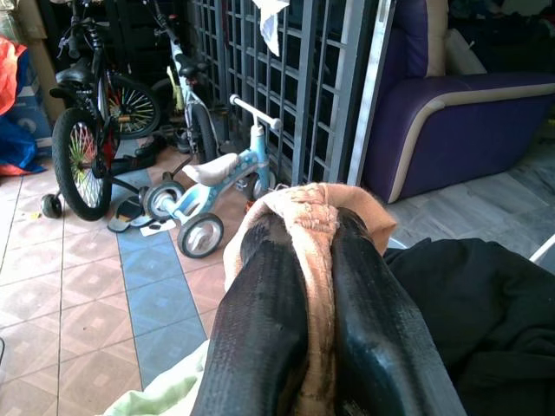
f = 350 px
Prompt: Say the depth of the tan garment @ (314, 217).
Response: 0.08 meters

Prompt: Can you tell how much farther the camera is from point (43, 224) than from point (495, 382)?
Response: 1.15 meters

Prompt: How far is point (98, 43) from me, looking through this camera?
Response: 1.50 meters

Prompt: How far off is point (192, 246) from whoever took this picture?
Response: 1.21 meters

